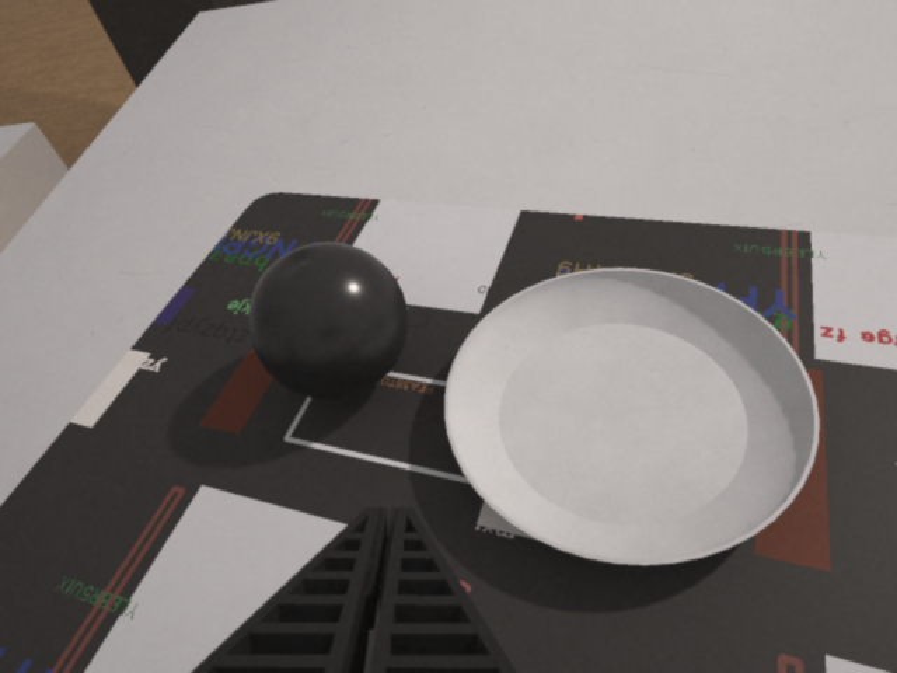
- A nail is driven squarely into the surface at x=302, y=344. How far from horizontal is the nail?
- 31 degrees
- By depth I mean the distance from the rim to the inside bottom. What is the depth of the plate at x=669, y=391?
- 1.5 cm
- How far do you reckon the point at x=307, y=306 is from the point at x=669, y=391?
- 14.6 cm
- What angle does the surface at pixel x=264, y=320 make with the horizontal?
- 49 degrees
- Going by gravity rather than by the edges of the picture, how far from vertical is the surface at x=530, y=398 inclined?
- 90 degrees
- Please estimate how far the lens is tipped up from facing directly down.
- 43 degrees
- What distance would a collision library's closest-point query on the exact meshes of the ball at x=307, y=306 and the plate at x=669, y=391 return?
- 2.2 cm
